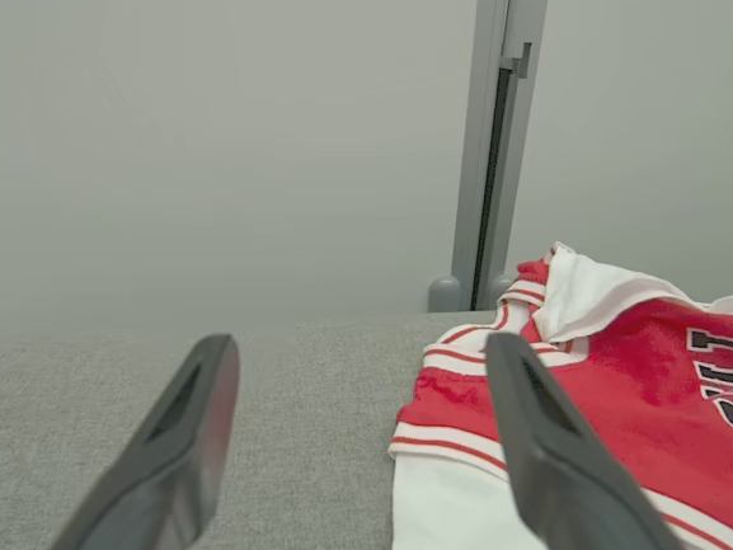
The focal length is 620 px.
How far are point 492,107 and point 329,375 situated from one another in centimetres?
43.5

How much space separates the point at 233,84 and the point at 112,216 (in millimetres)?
188

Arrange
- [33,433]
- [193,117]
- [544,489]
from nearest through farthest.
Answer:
[544,489], [33,433], [193,117]

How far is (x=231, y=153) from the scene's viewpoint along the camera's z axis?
646mm

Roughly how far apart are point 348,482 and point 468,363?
98 mm

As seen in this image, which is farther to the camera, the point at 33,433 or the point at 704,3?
the point at 704,3

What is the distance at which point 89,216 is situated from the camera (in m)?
0.654

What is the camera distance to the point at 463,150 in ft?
2.221

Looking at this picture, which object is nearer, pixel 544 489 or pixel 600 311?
pixel 544 489

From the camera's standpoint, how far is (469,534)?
8.73 inches

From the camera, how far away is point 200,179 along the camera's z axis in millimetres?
652

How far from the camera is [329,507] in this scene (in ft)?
0.798

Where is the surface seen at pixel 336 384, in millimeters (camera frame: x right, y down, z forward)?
(-15, 58, 325)

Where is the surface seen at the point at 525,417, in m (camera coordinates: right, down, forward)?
(0.022, 0.020, 0.086)

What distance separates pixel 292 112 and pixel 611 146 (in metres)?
0.351

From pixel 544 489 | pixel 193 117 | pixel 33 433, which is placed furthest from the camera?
pixel 193 117

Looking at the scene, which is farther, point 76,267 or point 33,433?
point 76,267

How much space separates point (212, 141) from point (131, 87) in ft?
0.294

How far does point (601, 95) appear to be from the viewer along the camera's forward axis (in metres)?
0.668

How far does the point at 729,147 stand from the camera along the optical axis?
0.705 m

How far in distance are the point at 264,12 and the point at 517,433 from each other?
589 mm

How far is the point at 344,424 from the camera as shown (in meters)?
0.292

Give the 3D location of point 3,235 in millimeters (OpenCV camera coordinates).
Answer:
(-377, -41, 650)
